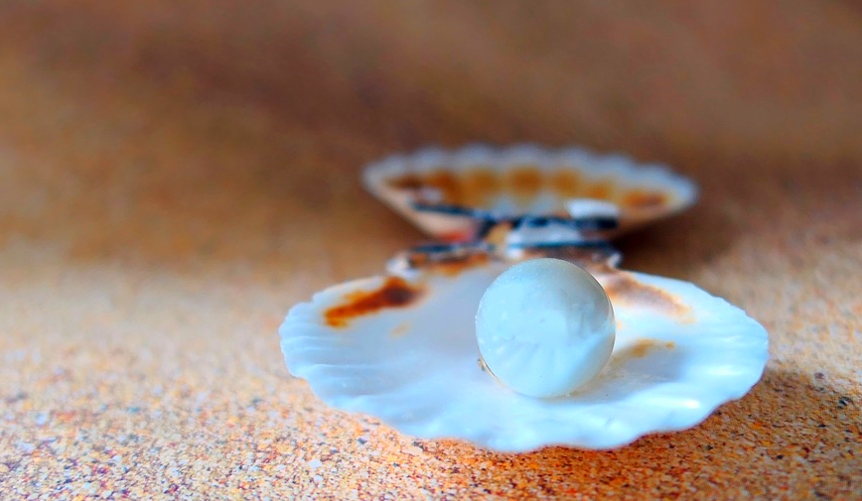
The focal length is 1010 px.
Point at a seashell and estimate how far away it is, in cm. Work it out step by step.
Position in the image: (454, 393)
Edge pixels: (283, 345), (764, 365)
Size in pixels = sqrt((764 - 283)^2 + (365 - 345)^2) = 481 px
Actual size: about 4.4 cm
Distance = focal length * actual size / size in pixels = 1010 * 4.4 / 481 = 9.2 cm
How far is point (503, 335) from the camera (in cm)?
8.9
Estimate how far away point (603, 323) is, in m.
0.09
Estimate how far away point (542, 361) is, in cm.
8.7
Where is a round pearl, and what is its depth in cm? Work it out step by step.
Position in the image: (545, 327)
Edge pixels: (479, 349), (610, 307)
Size in pixels = sqrt((610 - 479)^2 + (349 - 307)^2) = 138 px
Actual size: about 1.2 cm
Distance = focal length * actual size / size in pixels = 1010 * 1.2 / 138 = 8.8 cm
